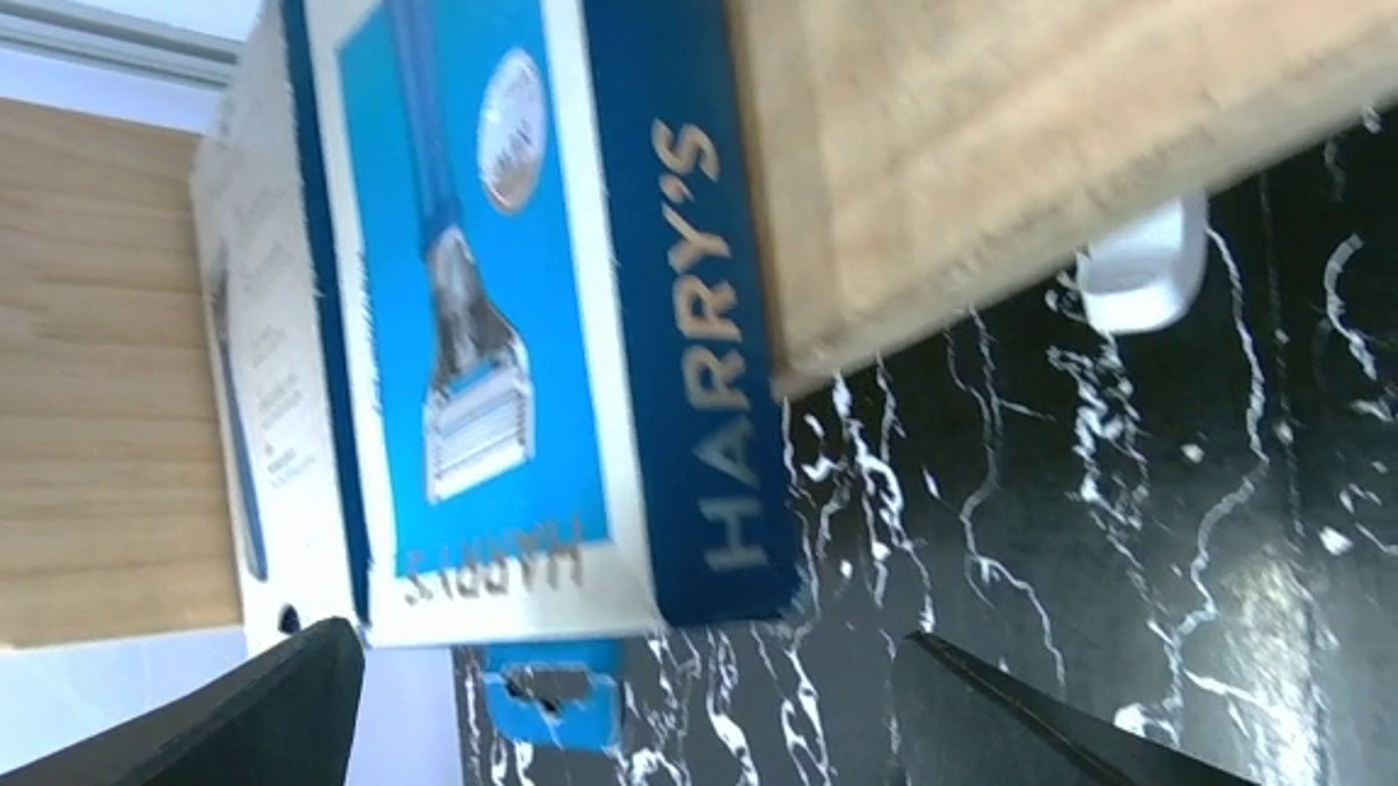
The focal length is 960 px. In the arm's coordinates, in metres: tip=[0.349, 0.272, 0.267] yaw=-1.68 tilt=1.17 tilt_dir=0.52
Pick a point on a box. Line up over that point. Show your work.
Box: pixel (566, 419)
Where the gripper would land: (1278, 578)
Gap right in the picture ≈ -0.020 m
Gap up in the picture ≈ 0.038 m
Picture right, in the arm's axes = (cos(yaw), sin(yaw)) = (cos(-1.68), sin(-1.68)) = (-0.109, -0.994)
Picture up, in the arm's axes = (-sin(yaw), cos(yaw)) = (0.994, -0.109)
Move = gap right * picture right + gap up * picture up = -0.020 * (-0.109, -0.994) + 0.038 * (0.994, -0.109) = (0.040, 0.016) m
New position = tip + move = (0.349, 0.272) + (0.040, 0.016) = (0.389, 0.288) m
Distance to move = sqrt(0.040^2 + 0.016^2) = 0.043 m
Lined up already (within 0.02 m)? 0.043 >= 0.02, so no
